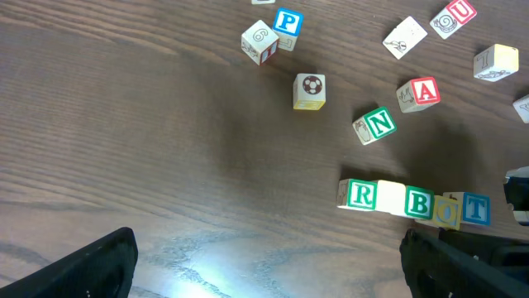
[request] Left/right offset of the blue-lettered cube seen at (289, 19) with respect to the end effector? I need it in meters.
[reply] right 0.026 meters
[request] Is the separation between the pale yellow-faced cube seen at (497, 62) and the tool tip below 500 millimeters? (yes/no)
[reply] yes
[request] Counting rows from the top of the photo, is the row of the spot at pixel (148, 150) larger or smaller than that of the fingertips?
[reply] smaller
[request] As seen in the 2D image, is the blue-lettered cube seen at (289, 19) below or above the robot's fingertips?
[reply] above
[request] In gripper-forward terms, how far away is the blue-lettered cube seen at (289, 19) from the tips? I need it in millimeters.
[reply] 258 millimeters
